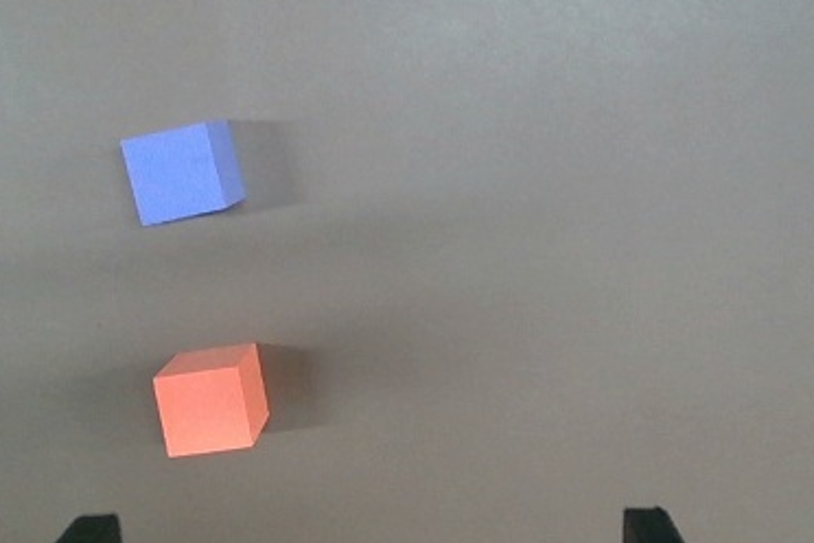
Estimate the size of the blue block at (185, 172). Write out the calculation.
Actual size ≈ 7.2 cm
Endpoints: (132, 184), (237, 161)
Size in pixels = √((237 - 132)² + (184 - 161)²) = 107 px
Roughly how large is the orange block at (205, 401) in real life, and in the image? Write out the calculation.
Actual size ≈ 7.6 cm
Endpoints: (157, 409), (263, 392)
Size in pixels = √((263 - 157)² + (409 - 392)²) = 107 px
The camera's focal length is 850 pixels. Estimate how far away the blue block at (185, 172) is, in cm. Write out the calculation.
Distance from the camera = focal length · actual size / size in pixels = 850 · 7.2 / 107 = 57.2 cm
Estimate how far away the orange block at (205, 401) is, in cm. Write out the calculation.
Distance from the camera = focal length · actual size / size in pixels = 850 · 7.6 / 107 = 60.4 cm
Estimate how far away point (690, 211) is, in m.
0.636
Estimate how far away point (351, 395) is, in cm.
66.7
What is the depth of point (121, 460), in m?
0.681
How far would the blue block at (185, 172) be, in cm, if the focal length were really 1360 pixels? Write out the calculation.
Distance from the camera = focal length · actual size / size in pixels = 1360 · 7.2 / 107 = 91.5 cm
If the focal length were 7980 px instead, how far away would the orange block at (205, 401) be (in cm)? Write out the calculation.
Distance from the camera = focal length · actual size / size in pixels = 7980 · 7.6 / 107 = 566.8 cm
